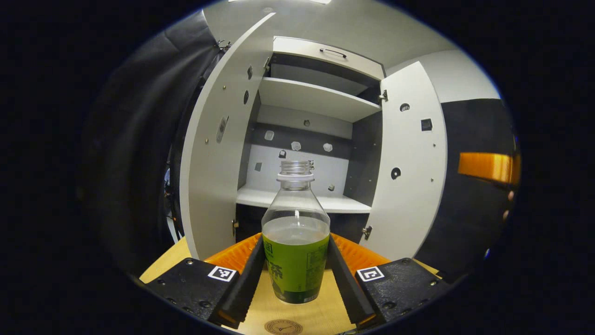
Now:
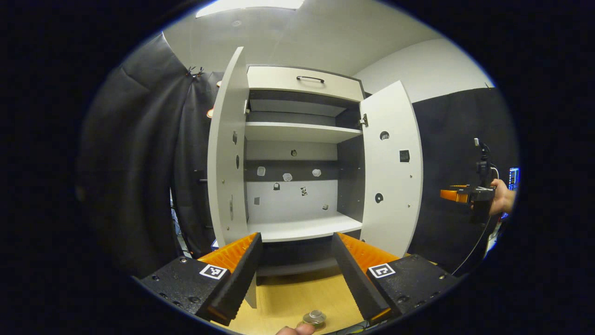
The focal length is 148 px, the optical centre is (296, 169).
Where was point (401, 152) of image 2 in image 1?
[423, 121]
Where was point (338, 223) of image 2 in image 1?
[343, 204]
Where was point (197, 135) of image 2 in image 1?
hidden
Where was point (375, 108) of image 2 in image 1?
[396, 83]
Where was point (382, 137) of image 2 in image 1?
[402, 109]
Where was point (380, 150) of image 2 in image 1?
[399, 121]
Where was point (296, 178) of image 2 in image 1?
[305, 149]
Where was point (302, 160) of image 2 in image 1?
[315, 132]
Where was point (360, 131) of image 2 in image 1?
[379, 106]
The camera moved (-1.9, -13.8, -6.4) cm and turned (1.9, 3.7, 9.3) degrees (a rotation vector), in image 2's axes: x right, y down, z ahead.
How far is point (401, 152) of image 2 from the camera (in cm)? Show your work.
Match in image 1: (423, 121)
Lens distortion: too large to triangulate
Depth by eye ~ 37.4 cm
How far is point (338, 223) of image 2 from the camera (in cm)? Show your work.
Match in image 1: (343, 204)
Lens distortion: too large to triangulate
Depth by eye ~ 62.4 cm
